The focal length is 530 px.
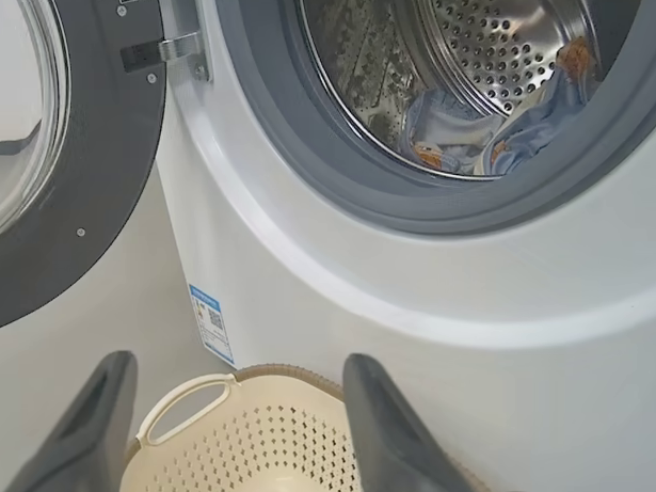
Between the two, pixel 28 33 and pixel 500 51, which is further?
pixel 500 51

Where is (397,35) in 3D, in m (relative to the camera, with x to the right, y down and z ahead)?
(0.070, -0.226, 0.604)

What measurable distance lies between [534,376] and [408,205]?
138mm

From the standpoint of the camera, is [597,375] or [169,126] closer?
[597,375]

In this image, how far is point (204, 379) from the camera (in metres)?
0.462

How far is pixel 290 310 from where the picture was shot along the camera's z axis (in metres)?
0.509

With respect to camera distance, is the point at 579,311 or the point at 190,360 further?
the point at 190,360

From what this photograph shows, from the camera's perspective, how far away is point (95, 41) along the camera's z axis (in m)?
0.395

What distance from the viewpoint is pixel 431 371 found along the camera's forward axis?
1.356 feet

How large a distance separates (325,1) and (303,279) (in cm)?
27.6

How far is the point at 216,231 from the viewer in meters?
0.541

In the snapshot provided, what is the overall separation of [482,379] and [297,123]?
241 millimetres

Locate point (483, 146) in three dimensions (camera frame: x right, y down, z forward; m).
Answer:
(0.130, -0.084, 0.492)

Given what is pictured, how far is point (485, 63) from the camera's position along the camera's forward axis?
59.1cm

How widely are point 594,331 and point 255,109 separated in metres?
0.295

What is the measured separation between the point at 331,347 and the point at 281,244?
4.17 inches

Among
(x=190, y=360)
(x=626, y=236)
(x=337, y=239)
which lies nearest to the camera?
(x=626, y=236)

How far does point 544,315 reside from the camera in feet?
1.144

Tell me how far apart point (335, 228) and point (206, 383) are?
18.3cm

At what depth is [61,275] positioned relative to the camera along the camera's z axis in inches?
17.63

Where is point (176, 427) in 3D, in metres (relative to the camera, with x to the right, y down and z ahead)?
(-0.137, 0.166, 0.448)

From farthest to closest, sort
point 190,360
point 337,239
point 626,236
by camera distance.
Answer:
point 190,360 > point 337,239 > point 626,236

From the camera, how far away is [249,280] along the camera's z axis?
21.25 inches
